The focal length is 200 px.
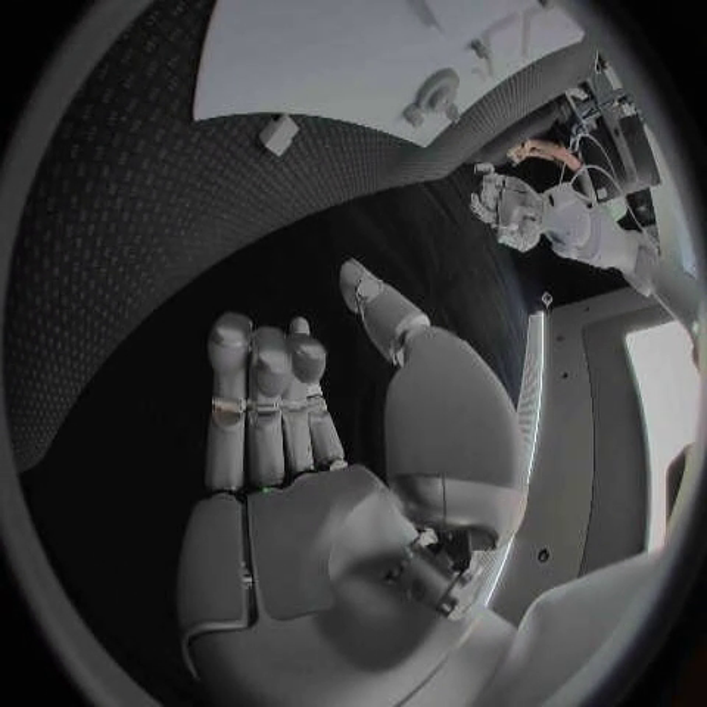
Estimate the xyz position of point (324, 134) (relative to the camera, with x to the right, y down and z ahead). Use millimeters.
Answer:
(-23, -177, 153)

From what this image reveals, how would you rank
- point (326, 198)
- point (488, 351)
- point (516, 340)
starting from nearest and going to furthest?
1. point (326, 198)
2. point (488, 351)
3. point (516, 340)

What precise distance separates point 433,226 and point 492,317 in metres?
0.757

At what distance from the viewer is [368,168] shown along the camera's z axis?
27.1 cm

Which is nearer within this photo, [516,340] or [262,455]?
[262,455]

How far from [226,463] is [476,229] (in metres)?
1.986

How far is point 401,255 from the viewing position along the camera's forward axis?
0.881 m

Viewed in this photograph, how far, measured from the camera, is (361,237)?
773 mm

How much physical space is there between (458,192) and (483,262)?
55.2 cm

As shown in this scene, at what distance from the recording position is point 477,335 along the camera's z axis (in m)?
1.142

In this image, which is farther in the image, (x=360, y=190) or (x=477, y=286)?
(x=477, y=286)

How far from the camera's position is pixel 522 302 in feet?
5.916

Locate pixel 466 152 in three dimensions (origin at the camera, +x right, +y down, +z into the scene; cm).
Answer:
(37.0, -50.3, 43.2)

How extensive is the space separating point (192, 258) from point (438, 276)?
110.6 centimetres

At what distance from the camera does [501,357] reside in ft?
4.272

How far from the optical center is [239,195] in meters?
0.150

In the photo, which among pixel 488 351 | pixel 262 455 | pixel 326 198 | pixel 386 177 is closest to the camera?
pixel 262 455

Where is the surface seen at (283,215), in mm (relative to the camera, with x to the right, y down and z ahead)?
(-87, -149, 236)

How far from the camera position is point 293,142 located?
139mm

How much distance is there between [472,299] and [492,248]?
0.835 m

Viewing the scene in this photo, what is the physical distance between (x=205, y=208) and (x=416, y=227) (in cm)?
108.6

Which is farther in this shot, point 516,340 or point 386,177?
point 516,340

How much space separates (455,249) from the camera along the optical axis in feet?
3.793
